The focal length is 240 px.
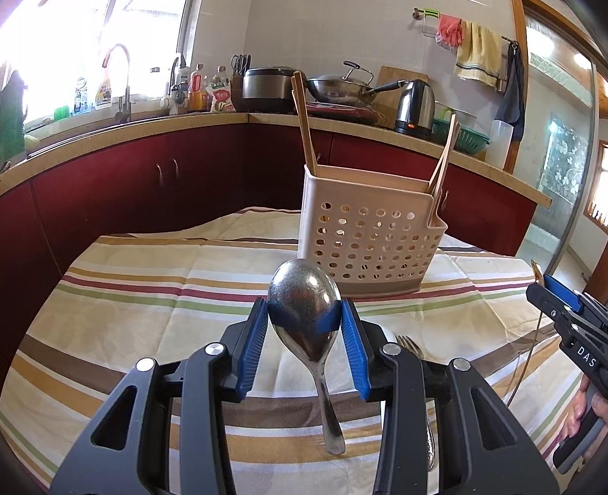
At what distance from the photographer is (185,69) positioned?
0.83 m

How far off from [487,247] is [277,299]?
2.616 ft

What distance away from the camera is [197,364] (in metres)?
0.07

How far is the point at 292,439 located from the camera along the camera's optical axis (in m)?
0.14

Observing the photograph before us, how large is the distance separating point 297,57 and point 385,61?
530mm

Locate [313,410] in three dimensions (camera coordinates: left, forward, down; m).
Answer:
(-0.008, 0.165, 0.137)

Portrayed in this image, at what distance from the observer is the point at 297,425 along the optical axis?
0.15m

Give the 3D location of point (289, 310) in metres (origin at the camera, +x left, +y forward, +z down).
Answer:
(0.007, 0.115, 0.031)

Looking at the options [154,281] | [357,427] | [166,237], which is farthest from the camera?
[166,237]

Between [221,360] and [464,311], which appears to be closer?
[221,360]

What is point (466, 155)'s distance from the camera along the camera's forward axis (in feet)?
1.77

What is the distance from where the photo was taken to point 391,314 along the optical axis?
26.8 cm

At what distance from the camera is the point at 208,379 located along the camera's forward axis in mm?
61

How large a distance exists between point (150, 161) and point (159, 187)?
0.08 meters

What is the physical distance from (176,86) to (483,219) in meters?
1.40

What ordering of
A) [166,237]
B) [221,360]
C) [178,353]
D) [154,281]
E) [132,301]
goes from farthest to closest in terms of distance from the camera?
[166,237]
[154,281]
[132,301]
[178,353]
[221,360]

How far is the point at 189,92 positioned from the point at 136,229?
80.0 centimetres

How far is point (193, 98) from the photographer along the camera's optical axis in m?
0.90

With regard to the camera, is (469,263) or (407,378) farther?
(469,263)

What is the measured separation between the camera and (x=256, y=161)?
879 millimetres

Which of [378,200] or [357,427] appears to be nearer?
[357,427]

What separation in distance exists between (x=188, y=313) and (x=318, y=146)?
679mm

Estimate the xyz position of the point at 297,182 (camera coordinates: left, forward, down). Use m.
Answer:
(0.025, 0.839, -0.236)
